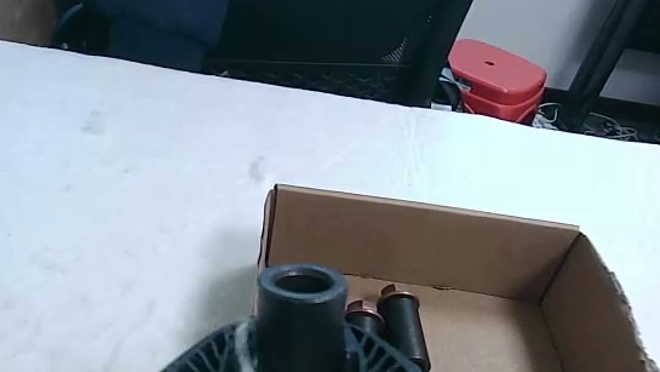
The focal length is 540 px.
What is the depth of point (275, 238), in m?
0.276
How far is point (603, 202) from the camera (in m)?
0.392
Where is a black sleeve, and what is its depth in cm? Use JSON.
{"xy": [302, 307], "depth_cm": 11.2}
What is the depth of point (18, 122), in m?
0.355
